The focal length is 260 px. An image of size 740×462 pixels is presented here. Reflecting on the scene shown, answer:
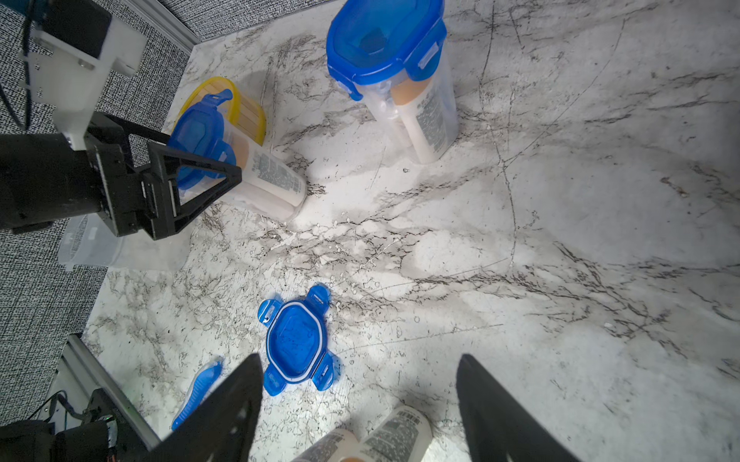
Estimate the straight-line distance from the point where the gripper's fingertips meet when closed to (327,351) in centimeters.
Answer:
22.1

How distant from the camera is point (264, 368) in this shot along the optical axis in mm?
329

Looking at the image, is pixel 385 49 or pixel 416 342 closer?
pixel 385 49

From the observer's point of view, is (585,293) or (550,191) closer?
(585,293)

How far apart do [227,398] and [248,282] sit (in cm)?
33.4

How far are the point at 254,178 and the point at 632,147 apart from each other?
352mm

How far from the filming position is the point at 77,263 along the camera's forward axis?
0.343 meters

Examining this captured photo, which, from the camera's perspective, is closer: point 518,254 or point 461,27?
point 518,254

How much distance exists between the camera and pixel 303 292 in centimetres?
33.2

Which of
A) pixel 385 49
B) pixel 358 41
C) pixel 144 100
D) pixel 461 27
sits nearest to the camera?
pixel 385 49

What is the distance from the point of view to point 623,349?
0.624 ft

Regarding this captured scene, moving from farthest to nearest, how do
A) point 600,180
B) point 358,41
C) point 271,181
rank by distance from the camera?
point 271,181 → point 600,180 → point 358,41

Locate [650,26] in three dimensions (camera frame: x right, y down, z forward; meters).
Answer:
(0.262, -0.167, 0.233)

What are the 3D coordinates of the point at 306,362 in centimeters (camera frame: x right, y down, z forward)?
(-6.2, 14.9, 29.9)

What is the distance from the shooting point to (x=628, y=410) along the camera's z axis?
0.182 metres

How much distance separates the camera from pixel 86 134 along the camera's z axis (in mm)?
184

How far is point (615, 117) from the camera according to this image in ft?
0.746

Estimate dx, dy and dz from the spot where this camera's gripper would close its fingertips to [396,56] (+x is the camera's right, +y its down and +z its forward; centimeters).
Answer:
(2.2, -15.1, 7.1)

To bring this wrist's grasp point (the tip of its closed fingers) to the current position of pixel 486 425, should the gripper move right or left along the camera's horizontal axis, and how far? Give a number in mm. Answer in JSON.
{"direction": "right", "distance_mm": 36}

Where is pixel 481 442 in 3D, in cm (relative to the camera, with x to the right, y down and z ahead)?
(3.8, 6.3, 8.0)

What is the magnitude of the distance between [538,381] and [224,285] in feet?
1.323

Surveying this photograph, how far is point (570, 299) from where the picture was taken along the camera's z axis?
21.1 cm

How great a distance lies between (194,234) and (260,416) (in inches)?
12.32

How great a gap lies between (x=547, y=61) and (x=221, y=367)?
527 mm

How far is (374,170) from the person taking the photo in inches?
12.94

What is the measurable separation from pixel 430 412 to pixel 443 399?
17 mm

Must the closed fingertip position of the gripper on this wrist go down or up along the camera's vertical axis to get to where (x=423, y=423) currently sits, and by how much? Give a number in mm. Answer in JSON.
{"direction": "down", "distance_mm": 110}
